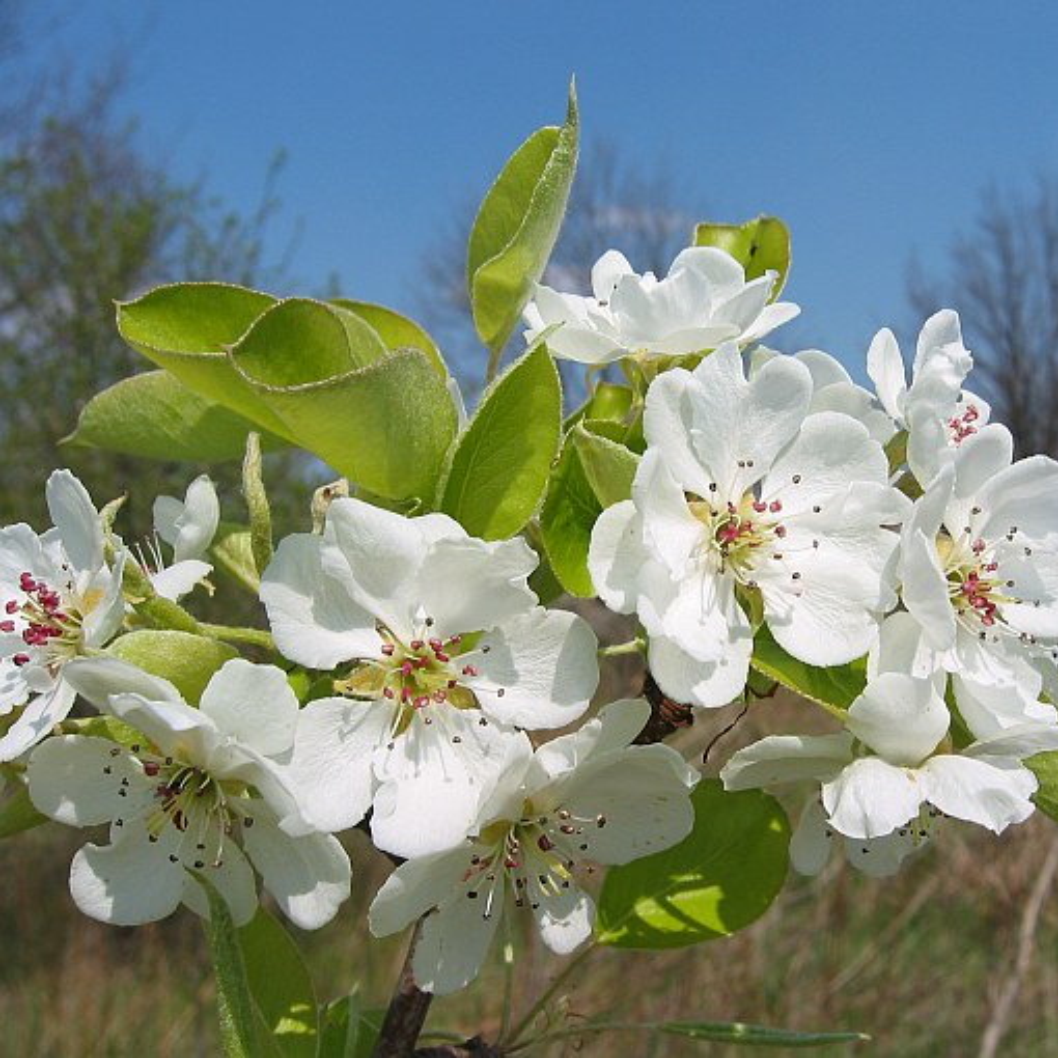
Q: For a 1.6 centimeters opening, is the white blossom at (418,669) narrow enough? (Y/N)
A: N
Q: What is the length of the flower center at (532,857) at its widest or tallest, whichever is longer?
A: 1.7 centimeters
